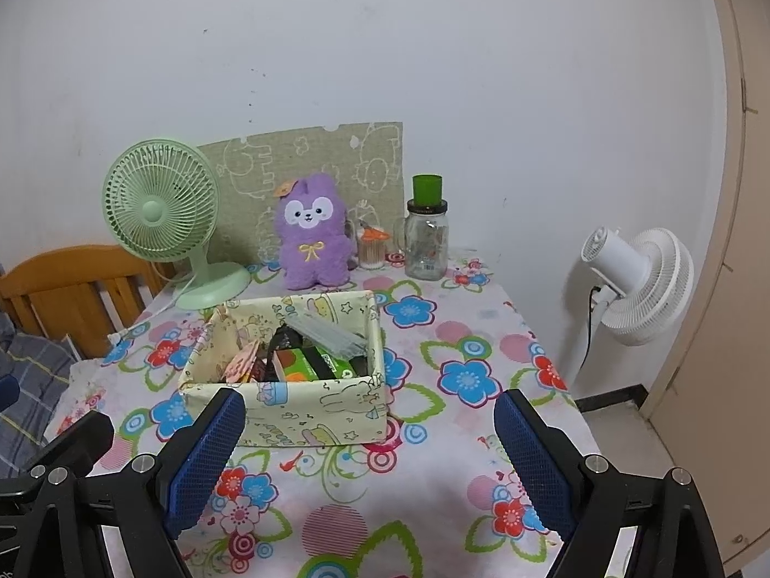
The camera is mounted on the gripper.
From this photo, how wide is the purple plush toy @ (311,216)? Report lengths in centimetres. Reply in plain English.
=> For the purple plush toy @ (311,216), the width is 12.2 cm.
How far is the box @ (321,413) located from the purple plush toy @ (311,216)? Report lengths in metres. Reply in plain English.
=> The real-world distance between the box @ (321,413) and the purple plush toy @ (311,216) is approximately 0.402 m.
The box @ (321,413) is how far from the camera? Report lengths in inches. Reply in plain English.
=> The distance between the lens and the box @ (321,413) is 11.5 in.
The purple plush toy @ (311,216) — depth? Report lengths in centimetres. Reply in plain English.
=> Measured from the camera, the purple plush toy @ (311,216) is 59.9 cm away.
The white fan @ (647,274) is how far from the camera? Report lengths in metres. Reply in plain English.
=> Looking through the camera, the white fan @ (647,274) is about 0.548 m away.
